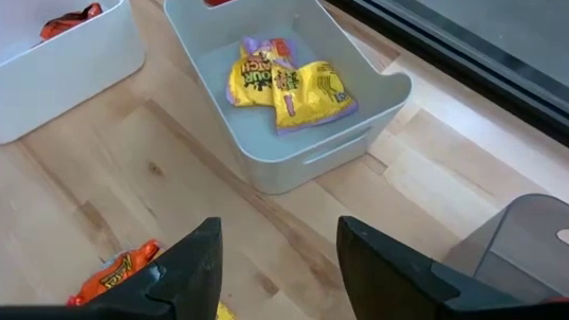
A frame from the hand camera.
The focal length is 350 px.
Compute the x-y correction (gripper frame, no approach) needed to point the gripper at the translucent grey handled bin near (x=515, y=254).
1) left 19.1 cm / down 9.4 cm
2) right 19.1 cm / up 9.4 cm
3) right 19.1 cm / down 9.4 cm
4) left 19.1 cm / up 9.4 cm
3
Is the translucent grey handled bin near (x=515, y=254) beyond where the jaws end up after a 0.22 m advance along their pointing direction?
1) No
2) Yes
1
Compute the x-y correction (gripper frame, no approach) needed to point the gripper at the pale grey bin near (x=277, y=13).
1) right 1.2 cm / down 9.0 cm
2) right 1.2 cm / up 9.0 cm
2
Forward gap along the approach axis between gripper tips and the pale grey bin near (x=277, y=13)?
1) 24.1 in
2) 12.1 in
2
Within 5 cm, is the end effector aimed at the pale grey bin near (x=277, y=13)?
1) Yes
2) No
2
